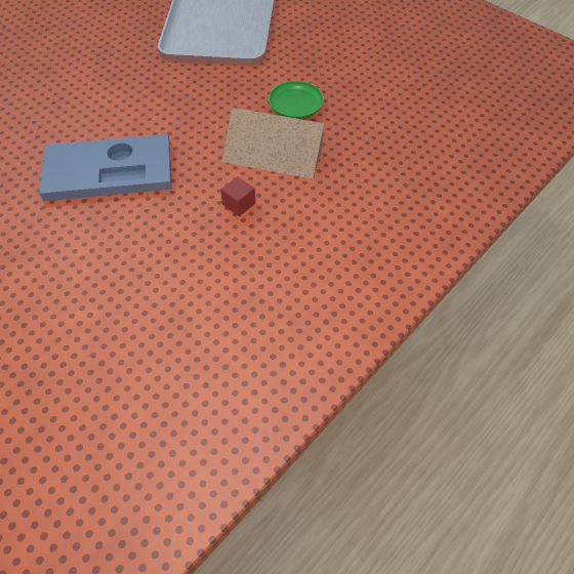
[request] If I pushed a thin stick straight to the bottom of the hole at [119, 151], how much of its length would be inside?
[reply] 1.6 centimeters
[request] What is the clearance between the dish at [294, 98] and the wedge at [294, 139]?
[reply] 4.8 centimeters
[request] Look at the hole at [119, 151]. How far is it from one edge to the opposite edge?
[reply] 3.7 centimeters
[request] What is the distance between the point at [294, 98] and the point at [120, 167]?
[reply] 30.8 centimeters
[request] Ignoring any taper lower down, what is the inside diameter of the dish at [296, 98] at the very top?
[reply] 8.5 centimeters
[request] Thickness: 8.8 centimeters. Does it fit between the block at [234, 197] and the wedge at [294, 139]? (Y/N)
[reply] N
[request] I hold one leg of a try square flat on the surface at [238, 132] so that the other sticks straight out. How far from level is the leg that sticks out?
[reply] 50 deg
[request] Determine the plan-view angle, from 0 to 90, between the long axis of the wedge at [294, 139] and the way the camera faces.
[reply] 77 deg
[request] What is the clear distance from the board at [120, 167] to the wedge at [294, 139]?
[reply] 7.6 centimeters
